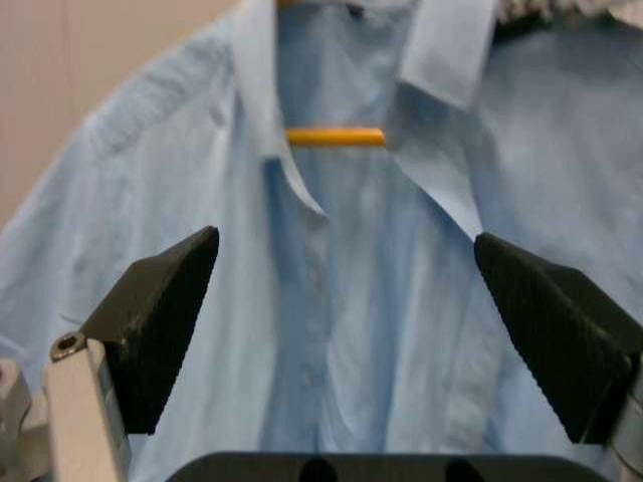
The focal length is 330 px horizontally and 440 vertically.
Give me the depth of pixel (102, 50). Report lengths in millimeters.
508 mm

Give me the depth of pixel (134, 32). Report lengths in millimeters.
536 mm

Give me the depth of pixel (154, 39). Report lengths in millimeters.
556 mm

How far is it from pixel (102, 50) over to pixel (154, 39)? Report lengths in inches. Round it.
3 in

